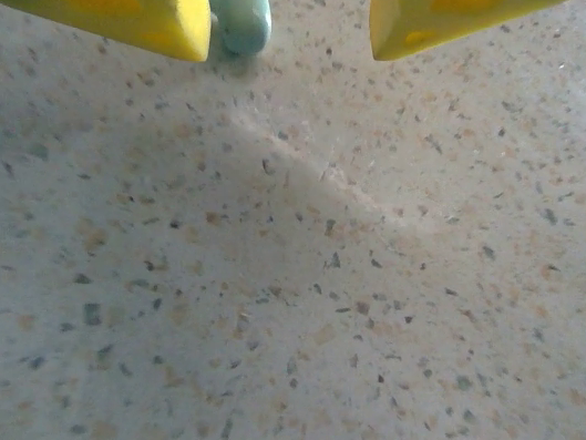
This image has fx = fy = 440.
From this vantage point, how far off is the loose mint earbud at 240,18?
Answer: Roughly 11.6 cm.
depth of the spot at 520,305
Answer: Roughly 11.3 cm.
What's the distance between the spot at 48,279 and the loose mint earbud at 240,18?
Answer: Roughly 8.0 cm.
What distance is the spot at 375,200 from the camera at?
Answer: Roughly 11.5 cm.
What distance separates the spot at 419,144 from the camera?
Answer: Roughly 12.5 cm.
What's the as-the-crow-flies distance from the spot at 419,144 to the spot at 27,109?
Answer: Roughly 10.3 cm.
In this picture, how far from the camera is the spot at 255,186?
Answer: Roughly 10.8 cm.
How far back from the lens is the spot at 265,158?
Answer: Roughly 11.2 cm.
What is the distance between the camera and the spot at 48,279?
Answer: Roughly 9.0 cm.
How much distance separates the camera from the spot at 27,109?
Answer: Roughly 10.2 cm.
